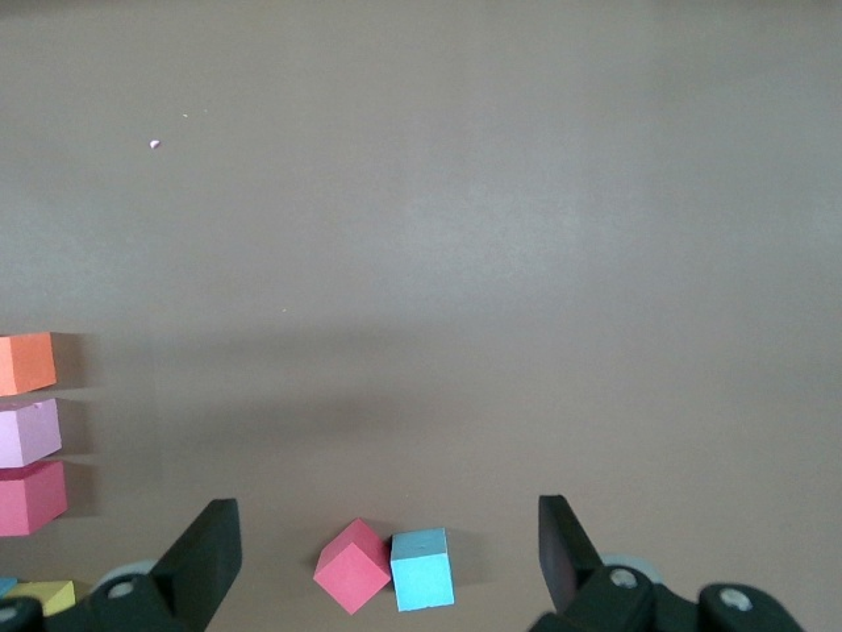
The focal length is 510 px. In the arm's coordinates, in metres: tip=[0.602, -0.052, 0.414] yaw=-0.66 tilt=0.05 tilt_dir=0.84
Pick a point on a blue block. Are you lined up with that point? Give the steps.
Blue block: pixel (422, 578)
Going straight down, the gripper lands at: (410, 347)
Error right in the picture: about 0.010 m
Error up in the picture: about -0.246 m
Picture right, in the arm's axes = (cos(yaw), sin(yaw)) = (cos(-0.66), sin(-0.66)) = (0.790, -0.613)
Picture up, in the arm's axes = (-sin(yaw), cos(yaw)) = (0.613, 0.790)
Move = error right * picture right + error up * picture up = 0.010 * (0.790, -0.613) + (-0.246) * (0.613, 0.790) = (-0.143, -0.200) m
Goal = tip + move = (0.602, -0.052) + (-0.143, -0.200) = (0.459, -0.252) m
Distance to move = sqrt((-0.143)^2 + (-0.200)^2) = 0.246 m
Lined up (within 0.02 m)? 0.246 >= 0.02, so no
